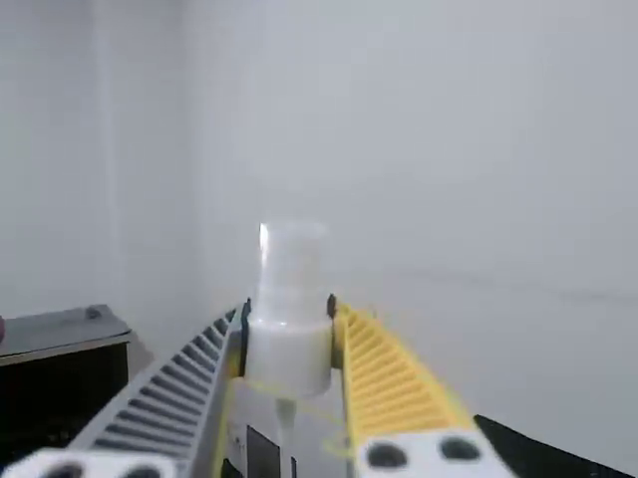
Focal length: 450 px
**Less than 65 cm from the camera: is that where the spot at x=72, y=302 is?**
nope

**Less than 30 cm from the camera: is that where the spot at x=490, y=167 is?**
nope

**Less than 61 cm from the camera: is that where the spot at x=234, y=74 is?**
nope

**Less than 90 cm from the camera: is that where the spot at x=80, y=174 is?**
nope

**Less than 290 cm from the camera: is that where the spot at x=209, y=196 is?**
yep

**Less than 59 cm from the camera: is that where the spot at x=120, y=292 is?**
nope

